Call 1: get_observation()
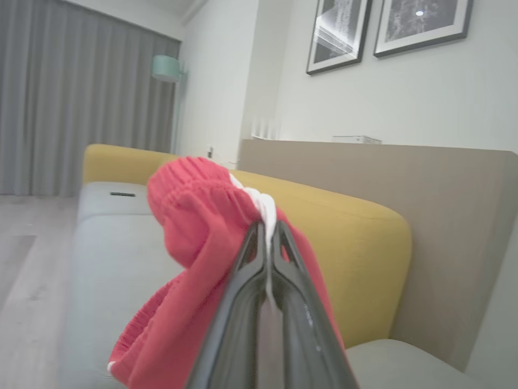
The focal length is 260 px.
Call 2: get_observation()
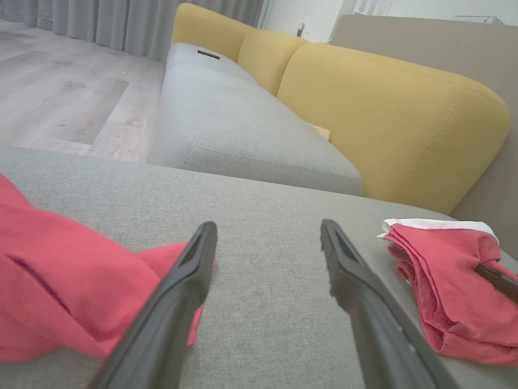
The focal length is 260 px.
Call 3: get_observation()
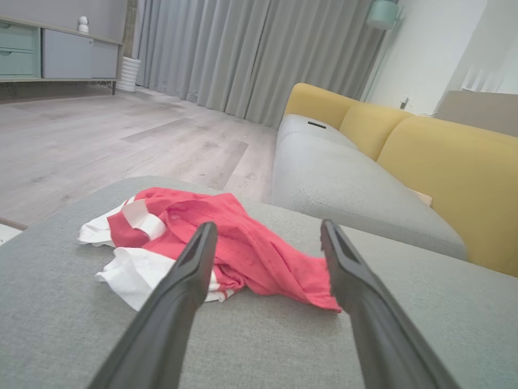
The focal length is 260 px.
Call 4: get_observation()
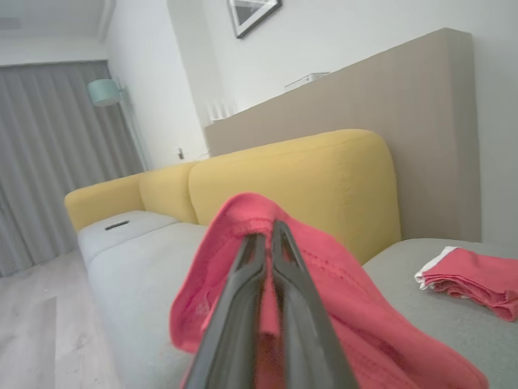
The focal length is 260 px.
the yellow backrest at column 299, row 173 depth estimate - 0.8 m
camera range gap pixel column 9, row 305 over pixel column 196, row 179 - 0.4 m
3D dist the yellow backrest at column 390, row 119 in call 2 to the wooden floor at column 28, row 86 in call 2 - 1.8 m
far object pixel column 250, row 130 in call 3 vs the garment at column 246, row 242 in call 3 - Pixel column 250, row 130 in call 3
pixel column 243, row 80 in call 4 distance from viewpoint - 1.8 m
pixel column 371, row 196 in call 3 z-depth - 0.8 m
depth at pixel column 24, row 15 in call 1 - 2.6 m
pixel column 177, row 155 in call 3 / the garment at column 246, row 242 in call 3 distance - 1.5 m
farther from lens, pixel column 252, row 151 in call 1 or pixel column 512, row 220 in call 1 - Pixel column 252, row 151 in call 1
